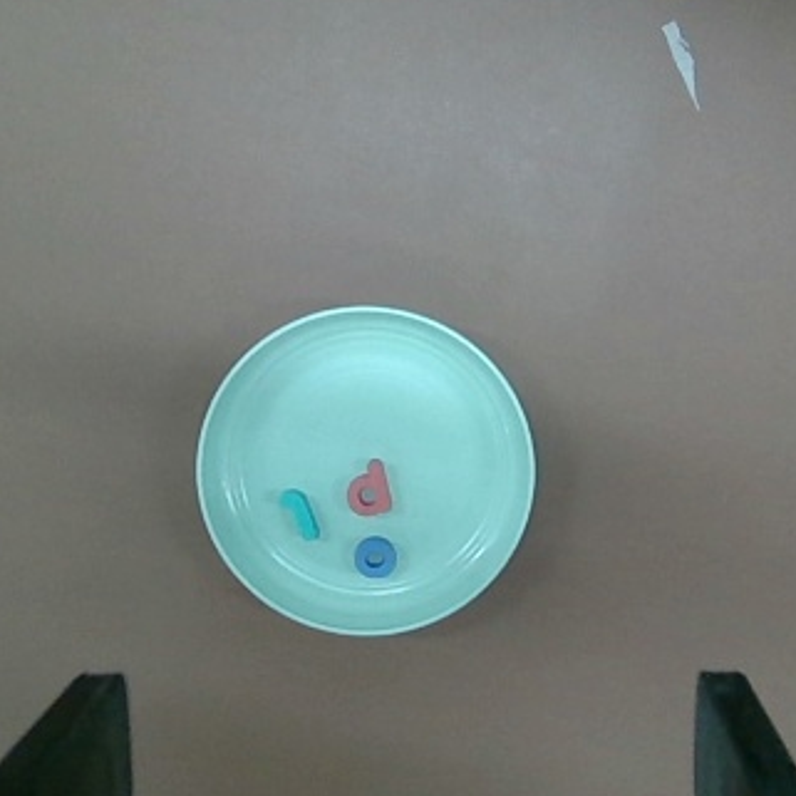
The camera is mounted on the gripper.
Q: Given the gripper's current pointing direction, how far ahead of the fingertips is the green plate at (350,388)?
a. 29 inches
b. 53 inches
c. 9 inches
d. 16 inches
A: d
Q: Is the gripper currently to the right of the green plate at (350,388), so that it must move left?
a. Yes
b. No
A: a
